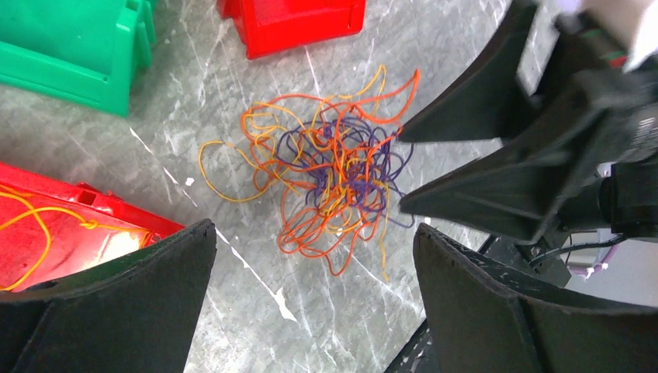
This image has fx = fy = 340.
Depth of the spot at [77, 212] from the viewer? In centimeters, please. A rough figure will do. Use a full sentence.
The camera sees the spot at [77, 212] at a depth of 23 centimeters.
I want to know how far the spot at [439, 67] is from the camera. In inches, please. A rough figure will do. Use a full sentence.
The distance from the camera to the spot at [439, 67] is 16 inches.
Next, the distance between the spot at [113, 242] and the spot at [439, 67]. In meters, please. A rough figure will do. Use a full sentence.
The spot at [439, 67] lies at a distance from the spot at [113, 242] of about 0.38 meters.
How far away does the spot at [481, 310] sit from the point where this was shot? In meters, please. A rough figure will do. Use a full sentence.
Seen from the camera, the spot at [481, 310] lies at a depth of 0.08 meters.
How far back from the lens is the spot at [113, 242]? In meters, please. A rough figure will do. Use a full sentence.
The z-distance from the camera to the spot at [113, 242] is 0.25 meters.
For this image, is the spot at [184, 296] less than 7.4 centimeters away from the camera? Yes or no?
no
